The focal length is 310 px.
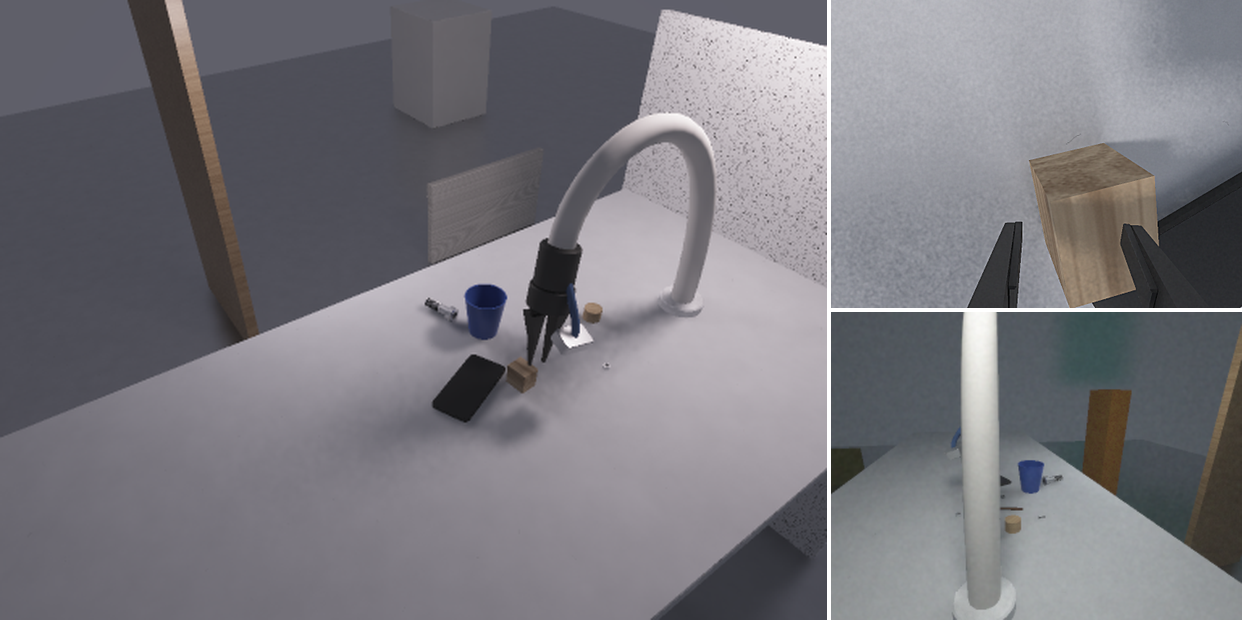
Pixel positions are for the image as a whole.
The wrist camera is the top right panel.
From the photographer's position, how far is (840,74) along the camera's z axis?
0.112 m

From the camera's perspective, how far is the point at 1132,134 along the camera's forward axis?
0.140 m

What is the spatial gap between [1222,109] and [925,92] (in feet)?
0.438

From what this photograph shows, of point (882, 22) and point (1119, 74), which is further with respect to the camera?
point (1119, 74)

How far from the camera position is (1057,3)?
11.9 centimetres

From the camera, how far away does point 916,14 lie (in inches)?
4.38

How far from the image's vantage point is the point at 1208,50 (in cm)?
13.5

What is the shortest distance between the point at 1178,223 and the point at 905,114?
133 mm

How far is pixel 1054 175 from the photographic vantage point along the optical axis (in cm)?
11.4

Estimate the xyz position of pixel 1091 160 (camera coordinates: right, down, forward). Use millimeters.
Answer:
(22, 3, 121)

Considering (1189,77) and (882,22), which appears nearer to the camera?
(882,22)

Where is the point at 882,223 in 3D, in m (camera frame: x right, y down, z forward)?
(-0.066, 0.030, 0.131)

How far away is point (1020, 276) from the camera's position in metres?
0.151

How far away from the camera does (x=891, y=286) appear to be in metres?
0.140

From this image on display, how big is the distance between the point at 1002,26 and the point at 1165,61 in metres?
0.072

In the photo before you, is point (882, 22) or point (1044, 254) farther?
point (1044, 254)

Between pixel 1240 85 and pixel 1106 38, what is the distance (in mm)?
70

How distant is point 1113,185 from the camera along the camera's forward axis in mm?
98

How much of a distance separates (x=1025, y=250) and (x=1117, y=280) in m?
0.052

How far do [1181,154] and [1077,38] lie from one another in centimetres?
7.5

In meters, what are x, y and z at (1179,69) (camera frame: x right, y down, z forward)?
(0.063, -0.037, 0.135)
